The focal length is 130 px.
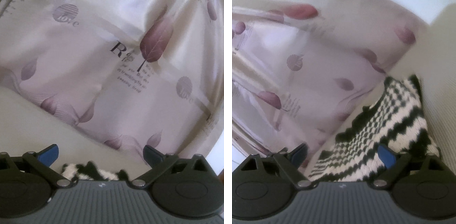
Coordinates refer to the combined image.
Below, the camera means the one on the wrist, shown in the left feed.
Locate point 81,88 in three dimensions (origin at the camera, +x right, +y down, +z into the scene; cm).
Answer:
(-8.8, -6.9, 36.7)

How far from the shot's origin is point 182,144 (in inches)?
18.43

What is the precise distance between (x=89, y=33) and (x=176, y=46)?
262 mm

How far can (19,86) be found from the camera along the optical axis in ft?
1.169

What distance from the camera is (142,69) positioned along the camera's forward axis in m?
0.329

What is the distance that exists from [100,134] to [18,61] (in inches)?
14.85

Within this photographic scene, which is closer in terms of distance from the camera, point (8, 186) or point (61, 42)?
point (8, 186)

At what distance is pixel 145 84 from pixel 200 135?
1.029 ft

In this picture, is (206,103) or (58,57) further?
(206,103)

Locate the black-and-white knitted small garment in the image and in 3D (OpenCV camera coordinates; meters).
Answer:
[96,172], at (-0.031, 0.129, 0.252)

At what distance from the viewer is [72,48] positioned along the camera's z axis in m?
0.340

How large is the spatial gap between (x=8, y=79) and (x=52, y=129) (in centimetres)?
26.1

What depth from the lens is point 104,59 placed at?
0.342 m

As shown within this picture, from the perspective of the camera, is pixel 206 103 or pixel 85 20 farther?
pixel 206 103

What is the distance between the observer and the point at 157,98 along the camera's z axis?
0.393 m

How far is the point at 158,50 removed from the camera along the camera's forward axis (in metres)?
0.303

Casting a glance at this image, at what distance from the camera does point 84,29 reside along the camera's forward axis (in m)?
0.327

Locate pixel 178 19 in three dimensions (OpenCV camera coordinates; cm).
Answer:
(20.8, -28.1, 27.8)
